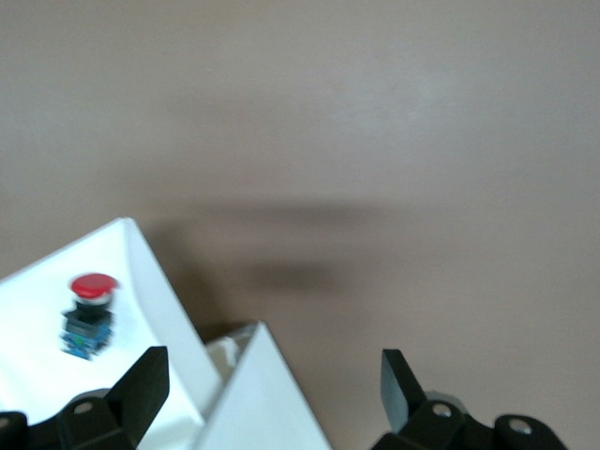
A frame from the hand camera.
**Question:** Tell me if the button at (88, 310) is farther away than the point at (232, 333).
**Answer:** no

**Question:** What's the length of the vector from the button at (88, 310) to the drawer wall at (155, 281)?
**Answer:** Going straight from the button at (88, 310) to the drawer wall at (155, 281) covers 0.074 meters.

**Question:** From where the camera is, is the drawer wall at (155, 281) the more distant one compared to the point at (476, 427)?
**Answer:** yes

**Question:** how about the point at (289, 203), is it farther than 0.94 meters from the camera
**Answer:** no

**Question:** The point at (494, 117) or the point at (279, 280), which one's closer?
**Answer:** Of the point at (279, 280) and the point at (494, 117), the lower depth value goes to the point at (494, 117).

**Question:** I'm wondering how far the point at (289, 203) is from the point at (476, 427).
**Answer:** Going straight from the point at (476, 427) to the point at (289, 203) covers 0.386 meters.

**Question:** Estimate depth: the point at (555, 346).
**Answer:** The depth of the point at (555, 346) is 0.468 meters.

